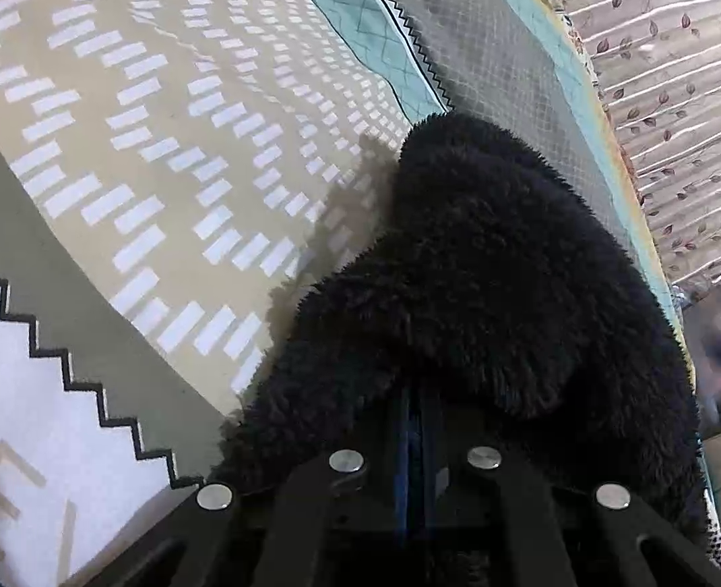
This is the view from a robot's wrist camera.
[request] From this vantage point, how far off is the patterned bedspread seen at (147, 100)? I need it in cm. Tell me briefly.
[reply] Its depth is about 10.4 cm.
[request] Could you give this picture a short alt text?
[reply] Gripper over fuzzy black cloth on patterned bedding
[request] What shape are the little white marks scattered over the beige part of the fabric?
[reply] They are short slanted bars, like small rectangles or parallelograms.
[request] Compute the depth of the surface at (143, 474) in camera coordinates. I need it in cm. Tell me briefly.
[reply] I'd say 6.8 cm.
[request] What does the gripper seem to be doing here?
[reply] It seems to be handling a fluffy dark piece of fabric on a bed.
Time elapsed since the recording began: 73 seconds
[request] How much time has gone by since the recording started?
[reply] 73 seconds
